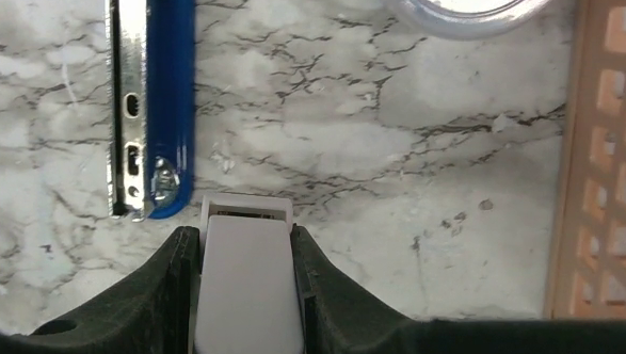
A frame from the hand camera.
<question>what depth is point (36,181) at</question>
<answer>Around 225 millimetres</answer>
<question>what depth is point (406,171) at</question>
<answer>Around 212 millimetres</answer>
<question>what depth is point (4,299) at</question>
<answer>Around 253 millimetres</answer>
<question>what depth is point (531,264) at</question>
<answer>Around 225 millimetres</answer>
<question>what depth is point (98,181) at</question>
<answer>Around 223 millimetres</answer>
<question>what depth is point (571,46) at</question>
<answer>Around 190 millimetres</answer>
